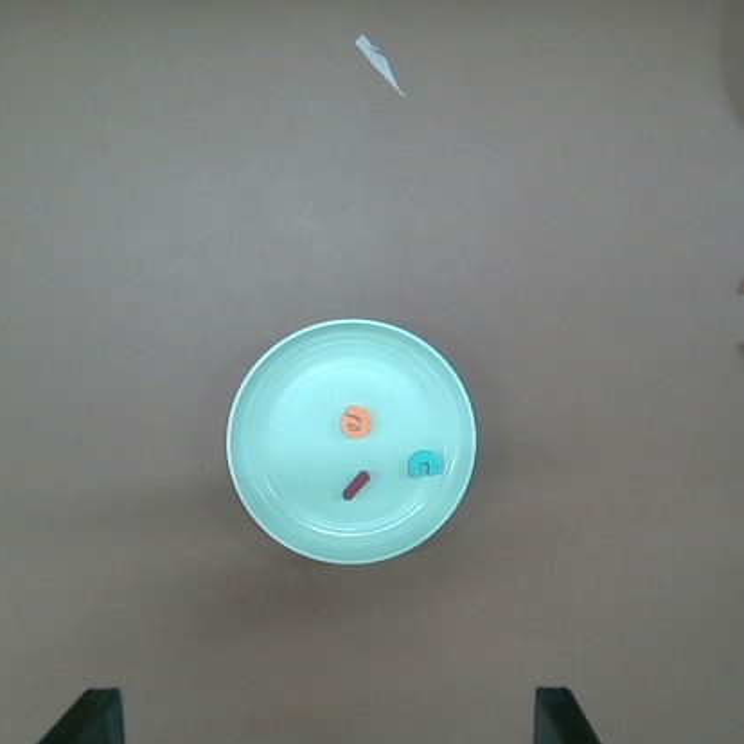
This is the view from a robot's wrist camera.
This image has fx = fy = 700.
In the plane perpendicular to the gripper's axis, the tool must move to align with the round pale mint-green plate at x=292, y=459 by 2.3 in left and 0.4 in up.
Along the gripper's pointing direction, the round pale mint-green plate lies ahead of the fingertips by 16.2 in.
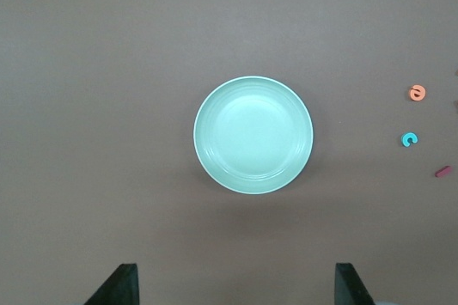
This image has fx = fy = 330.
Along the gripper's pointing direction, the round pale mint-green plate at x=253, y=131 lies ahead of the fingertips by 16.3 in.
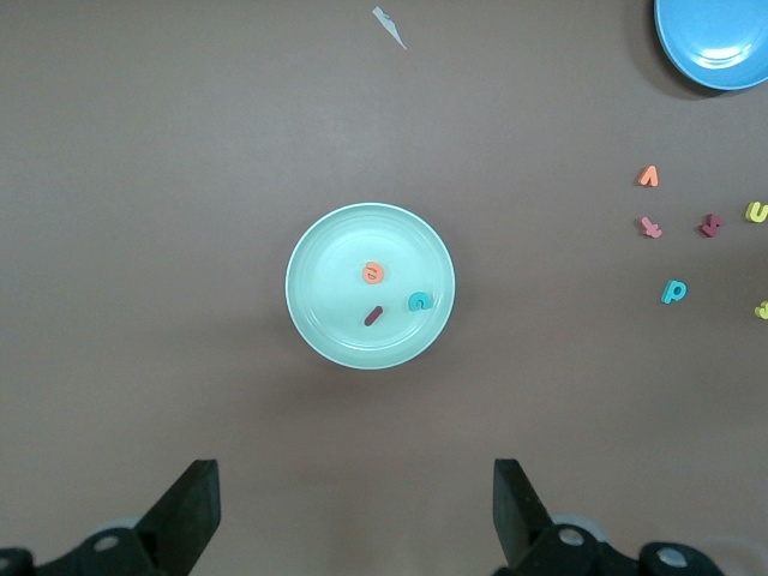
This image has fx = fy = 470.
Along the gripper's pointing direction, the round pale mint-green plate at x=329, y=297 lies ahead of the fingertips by 15.8 in.
